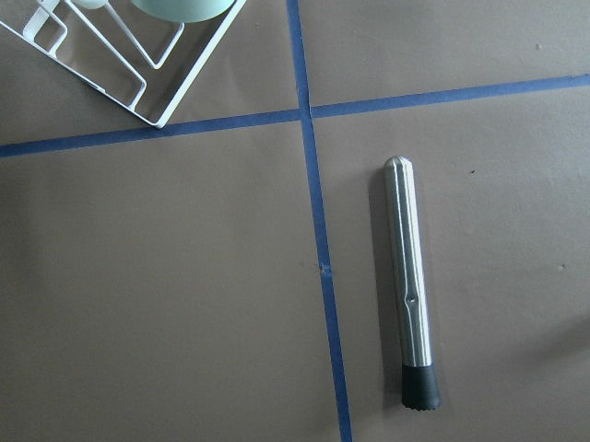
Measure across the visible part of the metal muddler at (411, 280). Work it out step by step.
Real size: about 20.8 cm
Opposite edges: (402, 158), (422, 410)
Size in pixels = sqrt((422 - 402)^2 + (410 - 158)^2) = 253 px
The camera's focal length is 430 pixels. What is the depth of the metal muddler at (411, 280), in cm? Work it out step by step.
Depth = focal length * real size / size in pixels = 430 * 20.8 / 253 = 35.4 cm
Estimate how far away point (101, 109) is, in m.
0.36
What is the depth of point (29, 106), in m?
0.35
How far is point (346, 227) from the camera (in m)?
0.37
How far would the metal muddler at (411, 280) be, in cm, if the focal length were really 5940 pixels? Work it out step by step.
Depth = focal length * real size / size in pixels = 5940 * 20.8 / 253 = 488.3 cm
